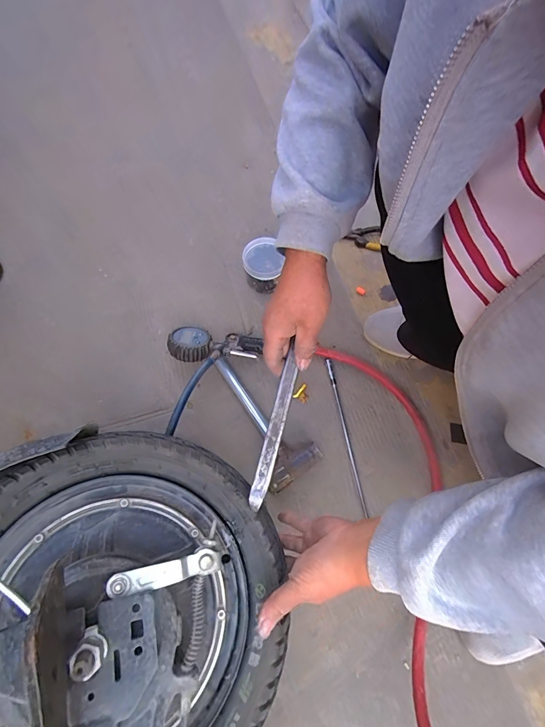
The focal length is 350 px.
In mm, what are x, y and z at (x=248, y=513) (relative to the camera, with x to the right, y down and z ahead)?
(-26, 166, 382)

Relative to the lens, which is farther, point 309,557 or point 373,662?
point 373,662

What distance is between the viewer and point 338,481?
0.55 m

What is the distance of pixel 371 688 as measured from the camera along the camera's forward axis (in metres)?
0.46

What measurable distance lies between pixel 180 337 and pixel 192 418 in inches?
5.41

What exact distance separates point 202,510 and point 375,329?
41.9cm

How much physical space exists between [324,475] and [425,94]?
487 mm

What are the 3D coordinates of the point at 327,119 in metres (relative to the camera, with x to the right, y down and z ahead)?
(0.049, -0.219, 0.311)

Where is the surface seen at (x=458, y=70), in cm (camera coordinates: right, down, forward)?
(8.3, -13.0, 15.4)

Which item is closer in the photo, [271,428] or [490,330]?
[490,330]

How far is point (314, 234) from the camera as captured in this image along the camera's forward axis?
1.088 ft

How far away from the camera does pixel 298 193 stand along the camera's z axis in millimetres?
320

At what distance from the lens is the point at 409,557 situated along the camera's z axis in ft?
0.89

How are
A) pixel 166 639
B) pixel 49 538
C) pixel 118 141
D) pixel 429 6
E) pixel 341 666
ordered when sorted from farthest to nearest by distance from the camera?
pixel 118 141, pixel 341 666, pixel 49 538, pixel 166 639, pixel 429 6

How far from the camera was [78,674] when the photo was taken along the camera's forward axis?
0.796ft

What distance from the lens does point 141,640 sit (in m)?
0.28

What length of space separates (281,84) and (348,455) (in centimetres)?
107.9

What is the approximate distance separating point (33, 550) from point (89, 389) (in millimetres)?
317

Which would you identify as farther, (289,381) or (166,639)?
(289,381)

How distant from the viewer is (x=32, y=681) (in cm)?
19.9

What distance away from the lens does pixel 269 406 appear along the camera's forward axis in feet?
2.00

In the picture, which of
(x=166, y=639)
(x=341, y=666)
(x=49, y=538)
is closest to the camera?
(x=166, y=639)

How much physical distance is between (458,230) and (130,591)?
1.270ft
